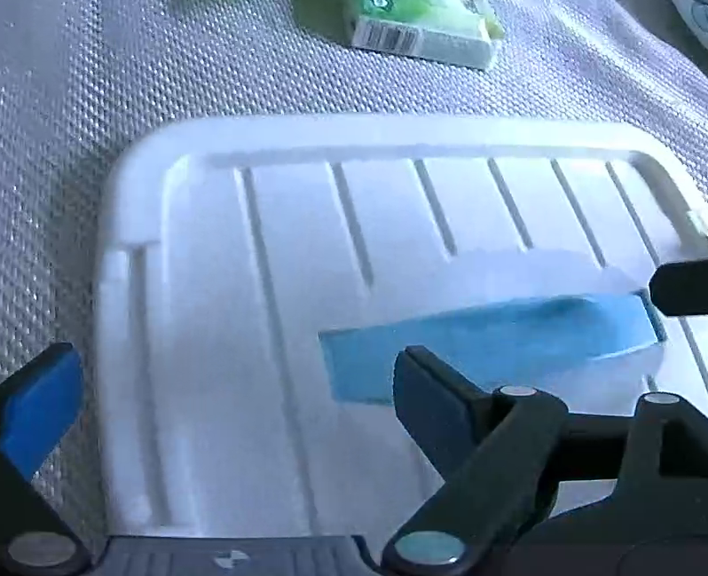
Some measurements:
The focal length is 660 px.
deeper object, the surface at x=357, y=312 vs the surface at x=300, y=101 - the surface at x=300, y=101
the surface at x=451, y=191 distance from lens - 0.24 m
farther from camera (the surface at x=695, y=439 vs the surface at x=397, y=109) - the surface at x=397, y=109
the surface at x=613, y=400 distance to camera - 0.22 m
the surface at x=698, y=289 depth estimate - 0.19 m
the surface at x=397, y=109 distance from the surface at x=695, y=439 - 0.22 m
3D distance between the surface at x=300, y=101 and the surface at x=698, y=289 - 0.17 m
